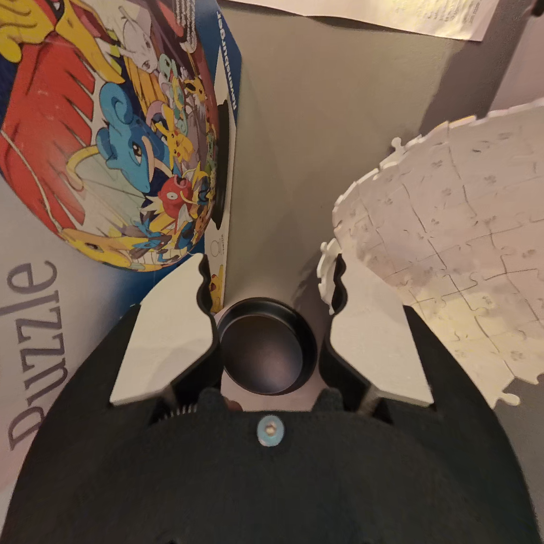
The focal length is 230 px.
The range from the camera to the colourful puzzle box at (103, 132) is 7.5 centimetres.
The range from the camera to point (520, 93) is 9.5 centimetres.
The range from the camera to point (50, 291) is 6.7 centimetres.
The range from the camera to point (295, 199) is 17.0 centimetres.
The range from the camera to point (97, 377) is 6.3 centimetres.
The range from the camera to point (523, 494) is 4.4 centimetres.
